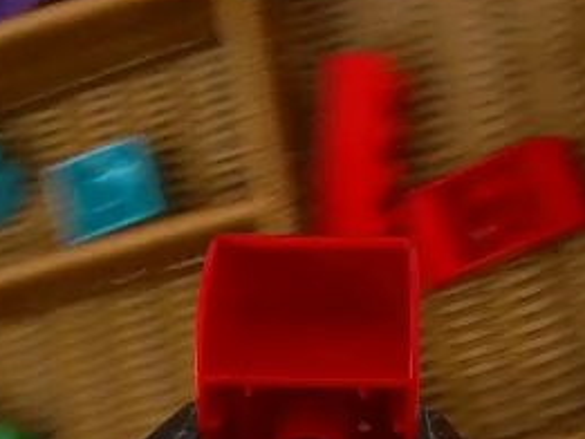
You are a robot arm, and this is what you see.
Question: How much further from the camera does point 198,81 appear to be than the red brick at 308,415? In centimeters, please. Leave out the unit.
Answer: 23

Question: What's the depth of point 444,10 in this frame? In centimeters, please. Leave out the unit.
Answer: 33

Question: the depth at point 444,99? In centimeters, please. Leave out the unit.
Answer: 32

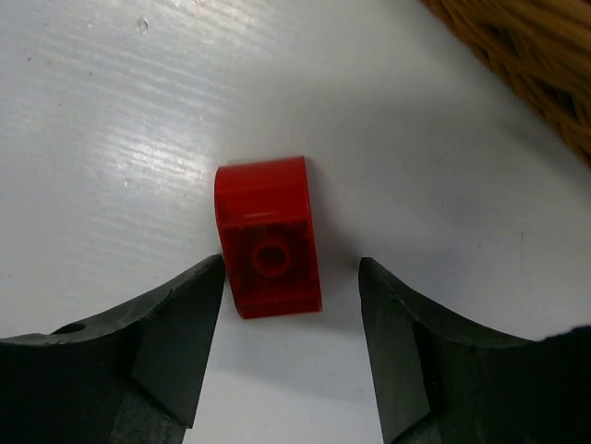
Question: What's the depth of the red lego at 269,237 in this frame? In centimeters, please. Leave out the unit.
Answer: 12

Question: the depth at point 26,201? In centimeters, please. Leave out the unit.
Answer: 14

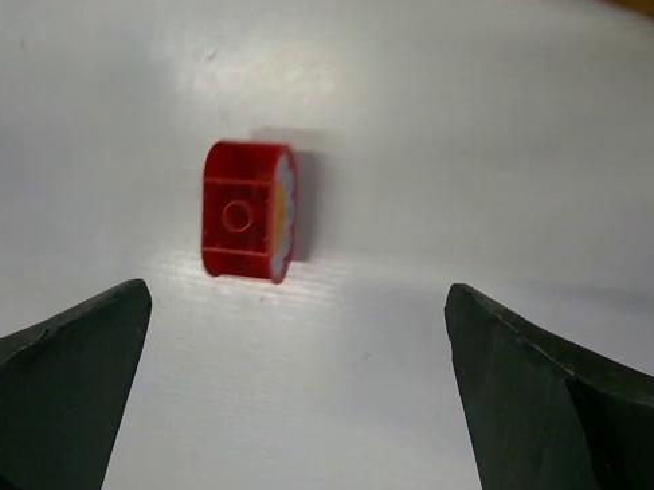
Question: What's the depth of point 403,441 in this frame? In centimeters, please. Leave out the unit.
Answer: 26

Question: the depth at point 626,94? In centimeters, please. Leave out the unit.
Answer: 22

